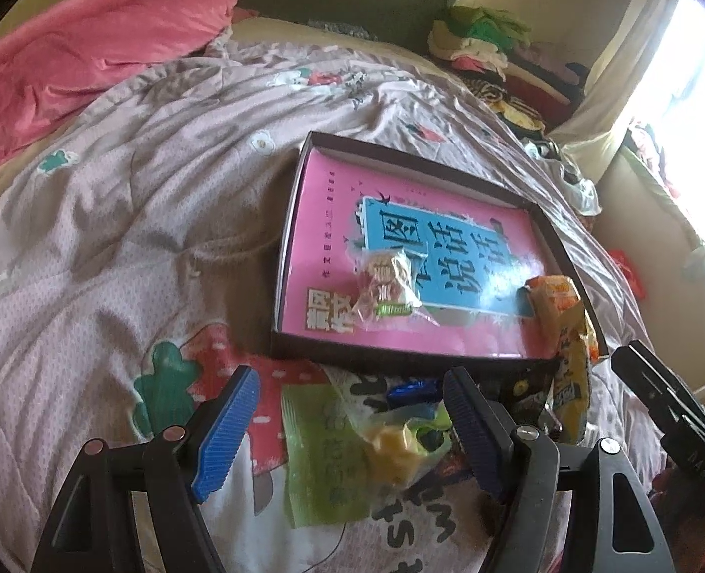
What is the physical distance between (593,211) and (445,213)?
134.1 centimetres

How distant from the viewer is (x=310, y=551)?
0.364 feet

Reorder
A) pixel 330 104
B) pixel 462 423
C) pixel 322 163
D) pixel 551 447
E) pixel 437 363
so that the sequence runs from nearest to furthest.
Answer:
pixel 551 447 → pixel 462 423 → pixel 437 363 → pixel 322 163 → pixel 330 104

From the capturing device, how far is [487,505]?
0.495 ft

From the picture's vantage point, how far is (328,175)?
28.3 cm

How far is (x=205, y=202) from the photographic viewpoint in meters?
0.21

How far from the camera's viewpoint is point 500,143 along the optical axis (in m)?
0.58

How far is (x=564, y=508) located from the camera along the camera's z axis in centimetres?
14.7

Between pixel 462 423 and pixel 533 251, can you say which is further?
pixel 533 251

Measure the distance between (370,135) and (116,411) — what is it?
416 mm

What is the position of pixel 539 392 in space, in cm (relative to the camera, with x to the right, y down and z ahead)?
(12.7, 7.2, 17.2)

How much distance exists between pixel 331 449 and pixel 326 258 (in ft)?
0.44

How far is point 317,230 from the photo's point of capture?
0.24m

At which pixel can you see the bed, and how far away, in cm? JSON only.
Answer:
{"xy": [111, 227], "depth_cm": 17.7}

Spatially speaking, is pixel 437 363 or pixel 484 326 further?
pixel 484 326

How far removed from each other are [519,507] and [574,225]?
0.53m

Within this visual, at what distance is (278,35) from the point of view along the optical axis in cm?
78.1

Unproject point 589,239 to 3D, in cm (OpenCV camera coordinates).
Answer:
(39.9, -8.1, 40.3)
